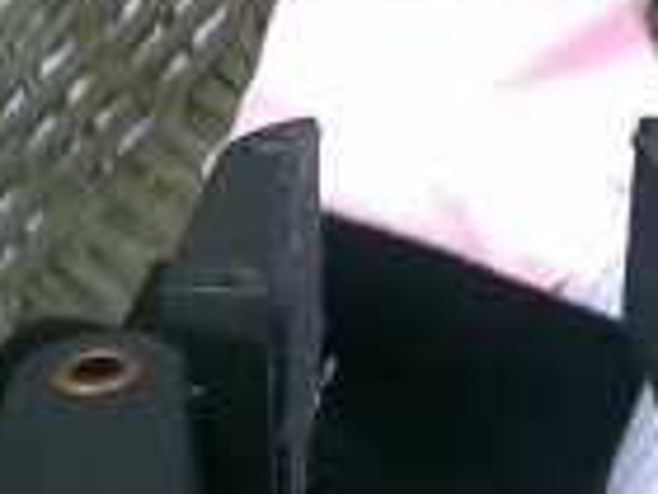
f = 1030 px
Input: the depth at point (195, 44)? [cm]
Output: 23.1 centimetres
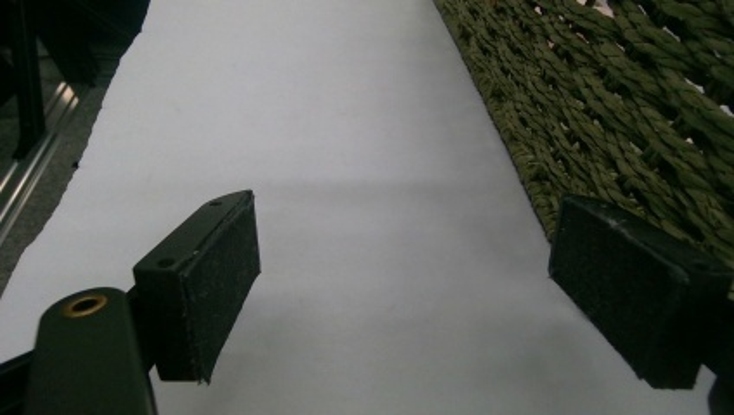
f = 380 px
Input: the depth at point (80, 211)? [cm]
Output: 15.3 centimetres
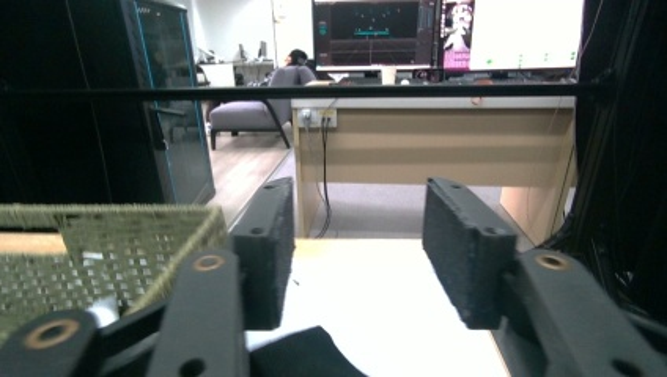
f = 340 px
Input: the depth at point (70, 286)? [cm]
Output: 31.9 centimetres
